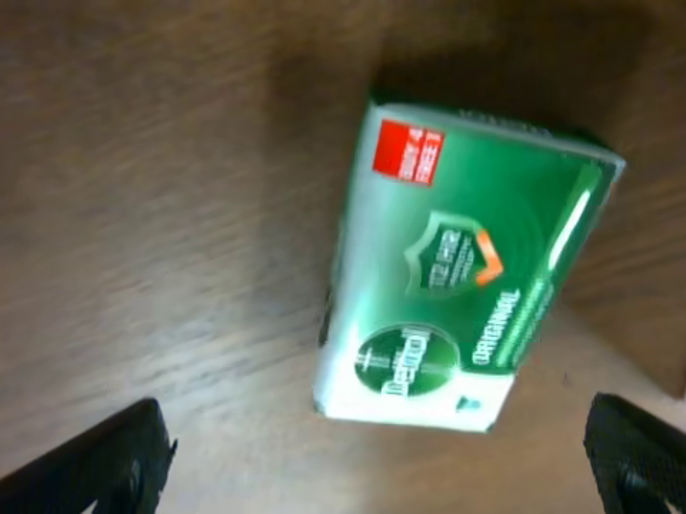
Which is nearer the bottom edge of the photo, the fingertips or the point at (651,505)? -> The point at (651,505) is nearer the bottom of the photo than the fingertips.
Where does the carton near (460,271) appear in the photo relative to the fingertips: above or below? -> In the photo, the carton near (460,271) is above the fingertips.
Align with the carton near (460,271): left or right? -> Going by the photo, right.
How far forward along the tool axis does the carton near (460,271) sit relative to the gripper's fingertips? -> 2.2 cm from the fingertips.
